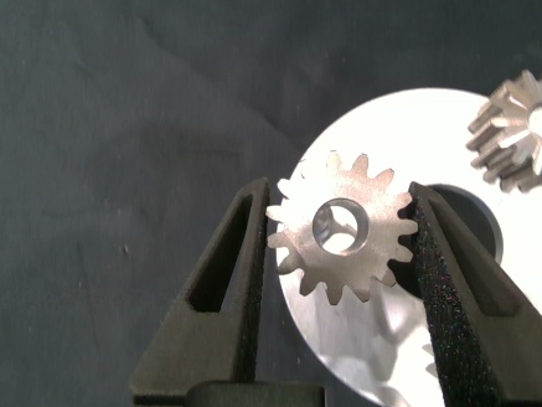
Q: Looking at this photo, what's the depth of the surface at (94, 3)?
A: Roughly 21.2cm.
